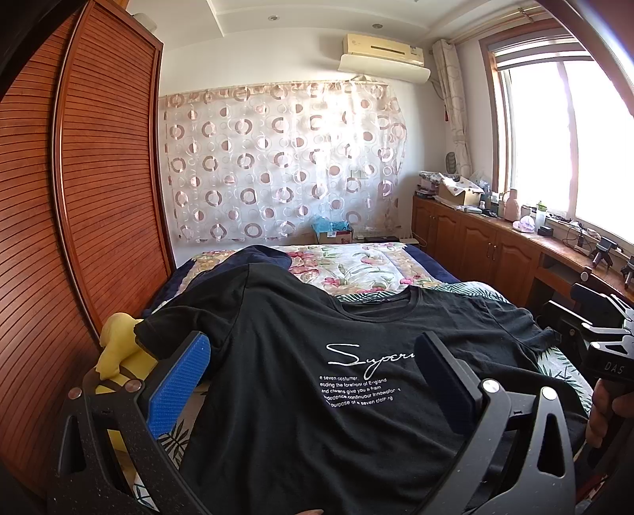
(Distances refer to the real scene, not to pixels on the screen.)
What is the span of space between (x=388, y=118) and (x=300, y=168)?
926mm

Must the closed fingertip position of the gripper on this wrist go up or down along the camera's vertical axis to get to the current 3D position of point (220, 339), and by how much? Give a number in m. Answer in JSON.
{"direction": "down", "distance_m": 0.044}

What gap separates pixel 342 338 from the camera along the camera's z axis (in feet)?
1.145

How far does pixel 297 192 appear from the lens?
200.2 centimetres

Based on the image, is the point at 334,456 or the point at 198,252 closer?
the point at 334,456

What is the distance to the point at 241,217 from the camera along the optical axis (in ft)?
6.635

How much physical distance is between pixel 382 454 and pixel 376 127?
7.249 ft

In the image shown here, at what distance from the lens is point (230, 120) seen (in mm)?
1674

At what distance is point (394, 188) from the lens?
205.2 cm

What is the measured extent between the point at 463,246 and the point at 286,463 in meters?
1.791

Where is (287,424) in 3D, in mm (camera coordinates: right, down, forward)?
(-26, 168, 223)

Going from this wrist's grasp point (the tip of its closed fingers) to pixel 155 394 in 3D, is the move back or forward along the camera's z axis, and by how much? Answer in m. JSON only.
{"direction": "back", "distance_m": 0.069}

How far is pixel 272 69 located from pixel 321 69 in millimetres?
408

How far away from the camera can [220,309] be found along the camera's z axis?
29.6 centimetres

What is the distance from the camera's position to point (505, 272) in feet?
3.731

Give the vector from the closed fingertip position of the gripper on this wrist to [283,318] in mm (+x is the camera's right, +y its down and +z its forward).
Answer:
(-37, 36, 198)

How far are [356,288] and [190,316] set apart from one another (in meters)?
0.829

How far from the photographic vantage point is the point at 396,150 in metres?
1.920

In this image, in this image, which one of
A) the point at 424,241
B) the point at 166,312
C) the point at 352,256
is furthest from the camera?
the point at 424,241

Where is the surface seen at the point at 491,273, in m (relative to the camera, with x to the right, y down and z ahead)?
(1.152, 0.042, 1.265)

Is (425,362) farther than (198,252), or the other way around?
(198,252)

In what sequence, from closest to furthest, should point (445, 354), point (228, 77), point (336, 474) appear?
point (445, 354) < point (336, 474) < point (228, 77)

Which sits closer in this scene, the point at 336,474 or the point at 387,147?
the point at 336,474

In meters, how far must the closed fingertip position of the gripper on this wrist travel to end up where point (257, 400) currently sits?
0.165

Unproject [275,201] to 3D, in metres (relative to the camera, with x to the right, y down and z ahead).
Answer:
(-0.305, -0.553, 2.008)

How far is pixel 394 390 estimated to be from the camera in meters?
0.265

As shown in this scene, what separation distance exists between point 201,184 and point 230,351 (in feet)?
6.548
